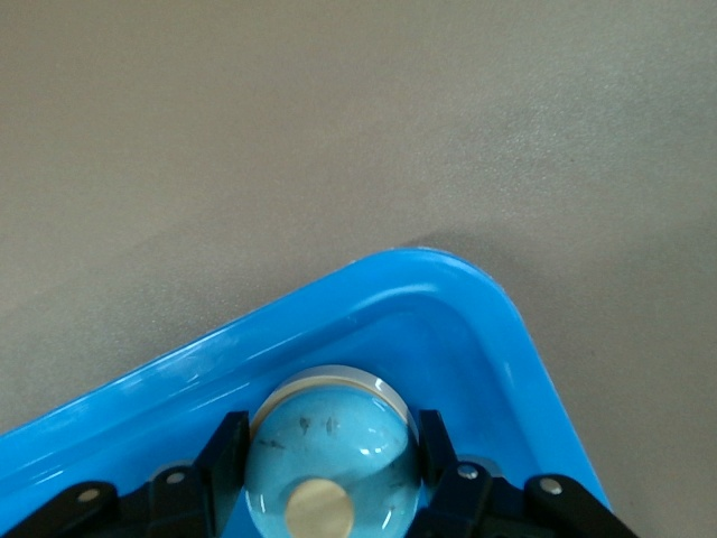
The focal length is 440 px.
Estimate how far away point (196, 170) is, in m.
0.167
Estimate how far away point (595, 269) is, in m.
0.160
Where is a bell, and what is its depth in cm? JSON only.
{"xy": [334, 448], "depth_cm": 12.6}
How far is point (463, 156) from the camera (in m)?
0.161
